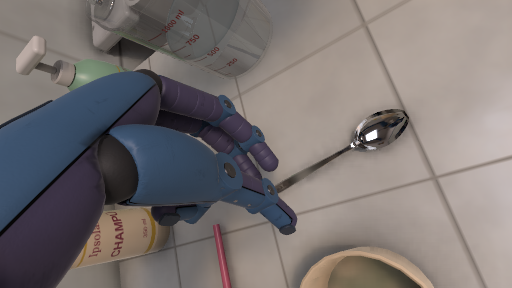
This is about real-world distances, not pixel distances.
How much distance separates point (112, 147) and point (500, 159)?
9.43 inches

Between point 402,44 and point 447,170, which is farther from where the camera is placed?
point 402,44

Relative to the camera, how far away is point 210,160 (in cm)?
11.0

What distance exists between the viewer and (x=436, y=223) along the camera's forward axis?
201 mm

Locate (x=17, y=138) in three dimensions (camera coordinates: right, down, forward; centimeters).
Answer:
(-5.8, -0.1, 6.5)

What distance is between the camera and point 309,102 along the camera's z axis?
27.0cm

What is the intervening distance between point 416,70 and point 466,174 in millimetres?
90

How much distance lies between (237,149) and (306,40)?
6.16 inches

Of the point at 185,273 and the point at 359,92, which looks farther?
the point at 185,273

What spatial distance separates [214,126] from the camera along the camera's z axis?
19.2cm

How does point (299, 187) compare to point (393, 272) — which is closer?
point (393, 272)

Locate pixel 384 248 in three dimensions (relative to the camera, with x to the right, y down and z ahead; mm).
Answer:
(105, 85, 217)

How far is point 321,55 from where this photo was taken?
27.0 centimetres

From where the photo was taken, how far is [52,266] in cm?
6.1

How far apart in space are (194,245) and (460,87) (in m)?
0.313

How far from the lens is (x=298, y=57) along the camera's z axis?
28.4 centimetres

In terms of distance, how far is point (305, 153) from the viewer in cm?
26.5

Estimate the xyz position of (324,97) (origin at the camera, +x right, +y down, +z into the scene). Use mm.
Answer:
(68, -46, 262)

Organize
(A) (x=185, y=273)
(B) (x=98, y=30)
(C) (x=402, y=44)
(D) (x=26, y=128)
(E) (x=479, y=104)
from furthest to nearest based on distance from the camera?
(B) (x=98, y=30), (A) (x=185, y=273), (C) (x=402, y=44), (E) (x=479, y=104), (D) (x=26, y=128)

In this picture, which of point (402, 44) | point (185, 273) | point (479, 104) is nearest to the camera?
point (479, 104)

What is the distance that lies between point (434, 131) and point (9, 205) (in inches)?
9.72

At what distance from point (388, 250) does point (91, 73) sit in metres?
0.335

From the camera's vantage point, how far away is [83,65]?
29.0 centimetres
